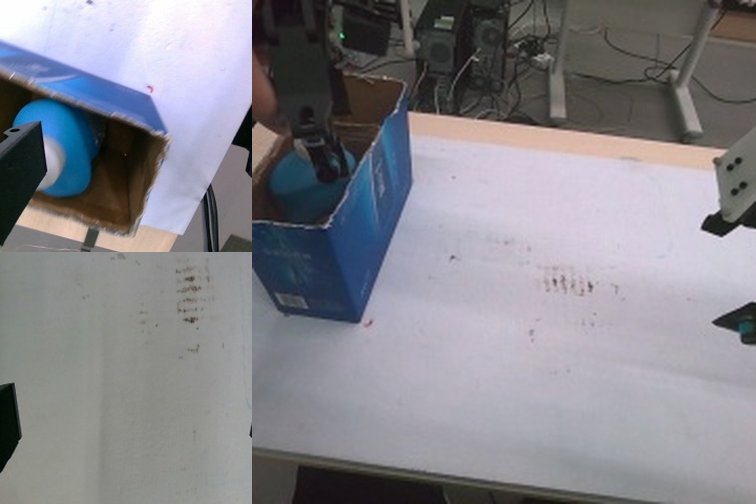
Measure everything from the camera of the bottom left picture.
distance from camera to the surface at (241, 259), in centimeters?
28.8 cm
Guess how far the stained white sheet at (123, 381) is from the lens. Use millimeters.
269 mm
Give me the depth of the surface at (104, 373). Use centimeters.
26.5 cm
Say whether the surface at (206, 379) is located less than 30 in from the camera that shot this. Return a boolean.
true
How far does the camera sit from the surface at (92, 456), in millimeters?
266 mm
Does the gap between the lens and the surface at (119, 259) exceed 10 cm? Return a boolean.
true
